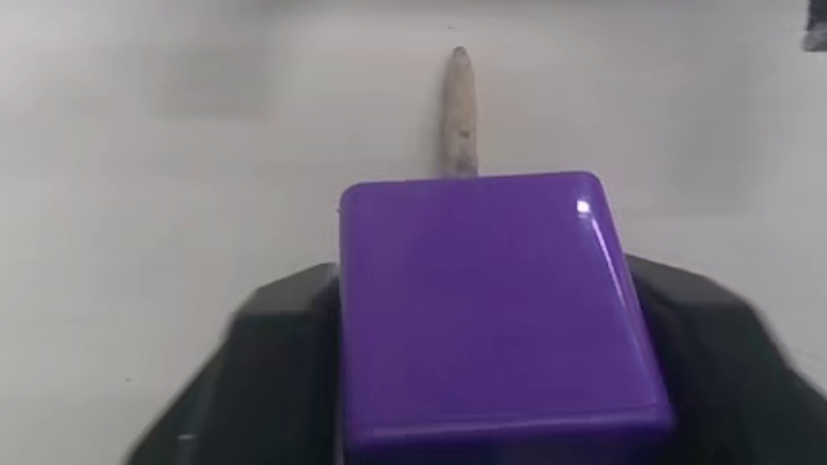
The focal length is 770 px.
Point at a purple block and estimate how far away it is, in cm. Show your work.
Location: (502, 357)
Opposite edges: (344, 359), (650, 343)
Size in pixels = √((650 - 344)² + (359 - 343)²) = 306 px
True size ≈ 3.0 cm
Distance = focal length · true size / size in pixels = 770 · 3.0 / 306 = 7.5 cm
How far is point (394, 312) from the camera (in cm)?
7.7
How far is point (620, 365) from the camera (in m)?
0.072
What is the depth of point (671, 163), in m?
0.117
